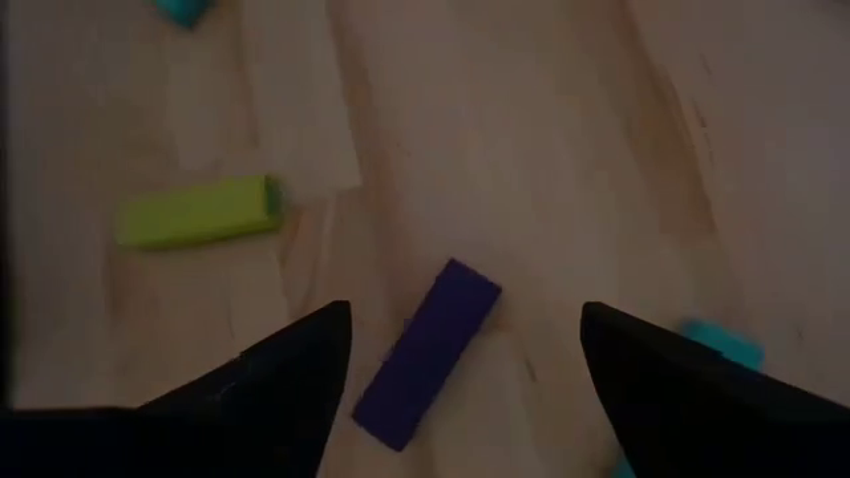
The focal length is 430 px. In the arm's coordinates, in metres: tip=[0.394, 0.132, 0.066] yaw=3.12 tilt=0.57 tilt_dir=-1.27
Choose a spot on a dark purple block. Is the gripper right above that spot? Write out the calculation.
Dark purple block: at (426, 352)
Spot straight below the gripper: (488, 316)
Error right in the image ≈ -0.024 m
Error up in the image ≈ -0.014 m
Image right, in the arm's axes = (cos(yaw), sin(yaw)) = (cos(3.12), sin(3.12)) = (-1.000, 0.022)
Image up, in the arm's axes = (-sin(yaw), cos(yaw)) = (-0.022, -1.000)
Move = error right · image right + error up · image up = -0.024 · (-1.000, 0.022) + (-0.014) · (-0.022, -1.000) = (0.024, 0.013) m
New position = tip + move = (0.394, 0.132) + (0.024, 0.013) = (0.418, 0.145) m
Length of the move = √(0.024² + 0.013²) = 0.027 m
Lined up (within 0.02 m)? 0.027 ≥ 0.02, so no
